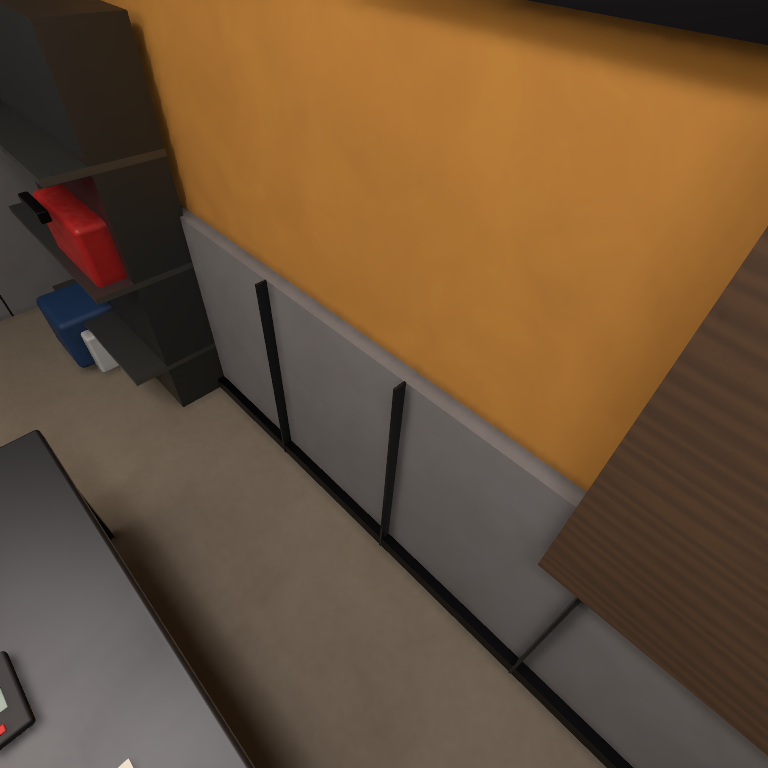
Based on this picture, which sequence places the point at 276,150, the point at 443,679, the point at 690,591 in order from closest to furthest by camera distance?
1. the point at 690,591
2. the point at 276,150
3. the point at 443,679

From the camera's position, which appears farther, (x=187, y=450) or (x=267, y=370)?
(x=187, y=450)

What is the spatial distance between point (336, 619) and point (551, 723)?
104.7cm

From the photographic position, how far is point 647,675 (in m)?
1.540

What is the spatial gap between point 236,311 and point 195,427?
964mm

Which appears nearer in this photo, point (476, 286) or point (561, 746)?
point (476, 286)

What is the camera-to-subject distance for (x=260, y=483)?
110.69 inches

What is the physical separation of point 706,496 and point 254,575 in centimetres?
211.1

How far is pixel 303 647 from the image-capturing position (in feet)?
7.279

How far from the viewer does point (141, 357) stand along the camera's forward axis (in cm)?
295.1

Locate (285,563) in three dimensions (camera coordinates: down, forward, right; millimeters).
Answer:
(944, 2488, -518)

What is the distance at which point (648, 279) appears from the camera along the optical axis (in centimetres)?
98.7

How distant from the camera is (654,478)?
1065mm

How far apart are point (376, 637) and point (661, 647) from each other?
4.351 feet

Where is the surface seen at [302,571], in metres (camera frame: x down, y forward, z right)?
(0.977, 2.464, -0.425)

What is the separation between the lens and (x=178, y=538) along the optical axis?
2554 millimetres

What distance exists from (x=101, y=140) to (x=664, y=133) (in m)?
2.159

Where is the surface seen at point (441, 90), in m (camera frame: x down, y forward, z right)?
(-0.690, 1.112, 0.135)

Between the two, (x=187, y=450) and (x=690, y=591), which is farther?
(x=187, y=450)

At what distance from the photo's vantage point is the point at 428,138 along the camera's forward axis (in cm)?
120.4

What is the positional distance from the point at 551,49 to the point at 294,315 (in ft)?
4.624

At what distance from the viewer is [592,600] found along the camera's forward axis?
1.452 m

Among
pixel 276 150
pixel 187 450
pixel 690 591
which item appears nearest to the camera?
pixel 690 591
